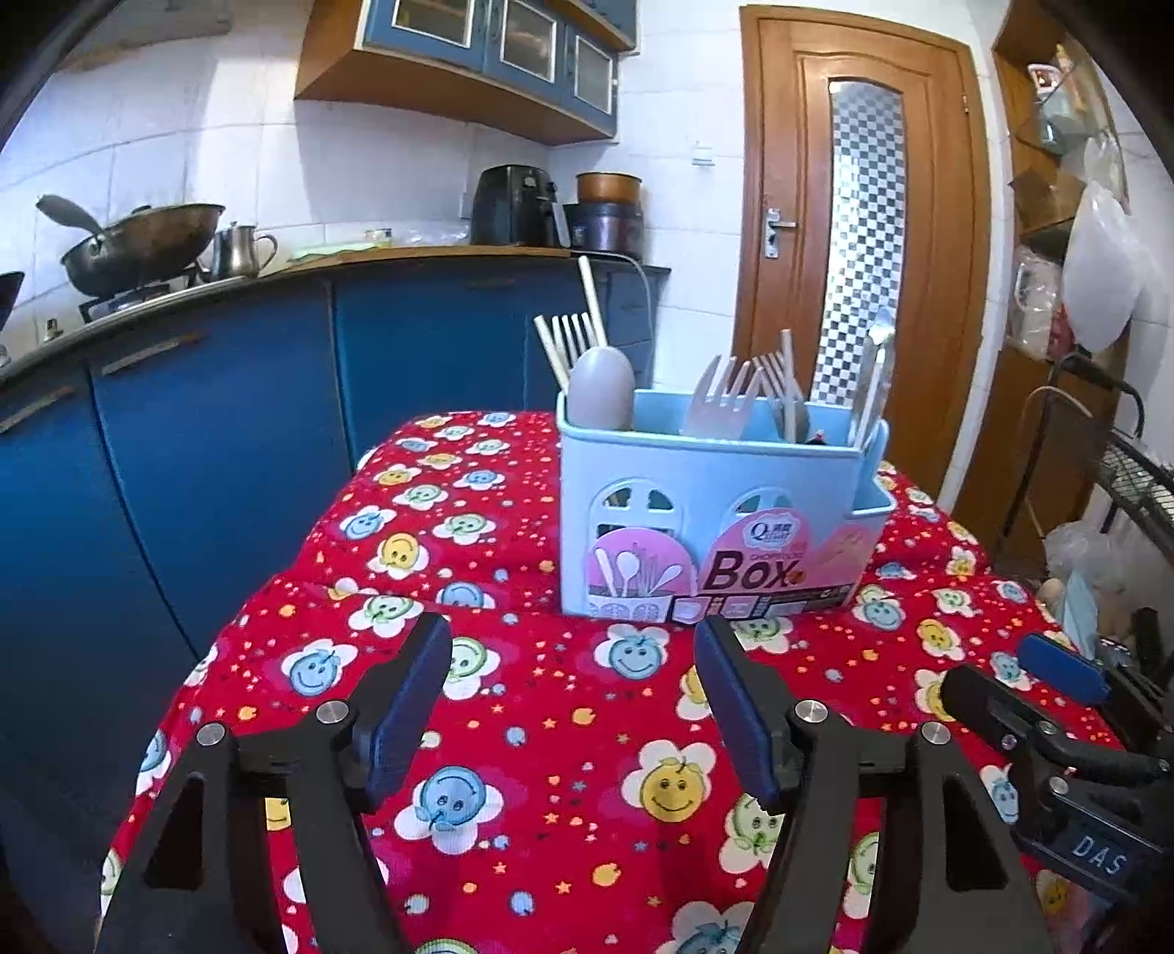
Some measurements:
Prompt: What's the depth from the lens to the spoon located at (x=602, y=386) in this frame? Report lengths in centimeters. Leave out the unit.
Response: 17.4

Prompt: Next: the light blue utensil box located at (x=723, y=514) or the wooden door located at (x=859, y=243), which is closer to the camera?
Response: light blue utensil box

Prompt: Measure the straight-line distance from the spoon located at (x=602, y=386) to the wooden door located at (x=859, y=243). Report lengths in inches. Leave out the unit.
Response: 58.6

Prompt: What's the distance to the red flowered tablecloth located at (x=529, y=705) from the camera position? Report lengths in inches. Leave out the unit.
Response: 7.3

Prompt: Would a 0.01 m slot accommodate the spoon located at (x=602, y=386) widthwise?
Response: No.

